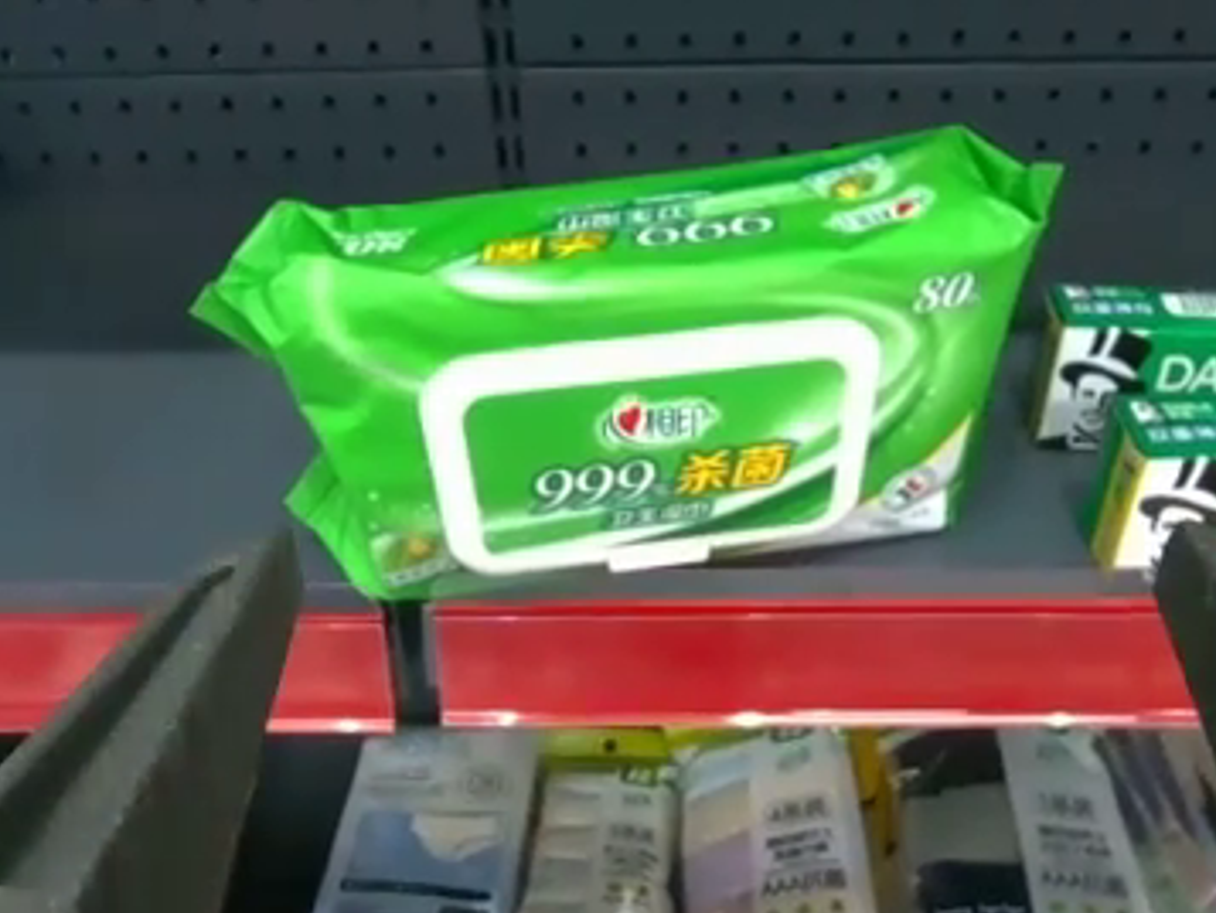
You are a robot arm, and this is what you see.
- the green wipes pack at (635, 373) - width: 4.3 inches
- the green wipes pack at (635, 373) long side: 7.4 inches
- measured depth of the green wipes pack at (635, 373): 11.5 inches
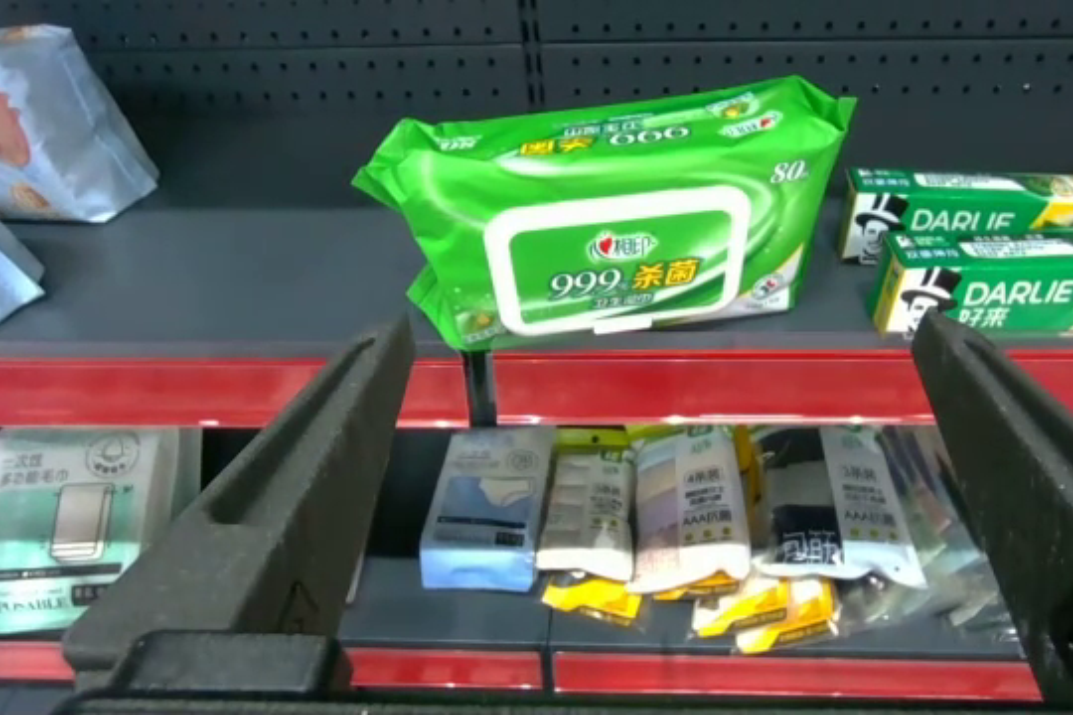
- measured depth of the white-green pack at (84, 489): 26.7 inches
